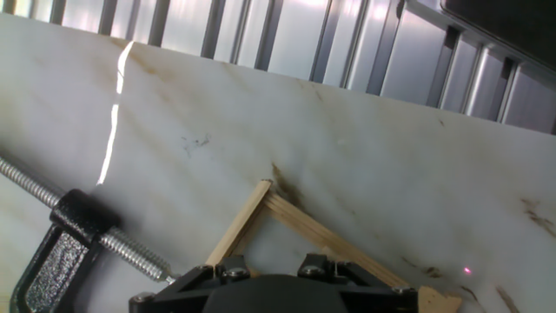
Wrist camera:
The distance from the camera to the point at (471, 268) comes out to 27 cm.
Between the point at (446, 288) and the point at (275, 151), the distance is 15 cm.
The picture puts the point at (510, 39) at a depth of 25 cm.
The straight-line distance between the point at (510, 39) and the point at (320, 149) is 14 cm.
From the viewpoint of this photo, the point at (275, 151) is 28 cm away.
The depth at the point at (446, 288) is 27 cm.
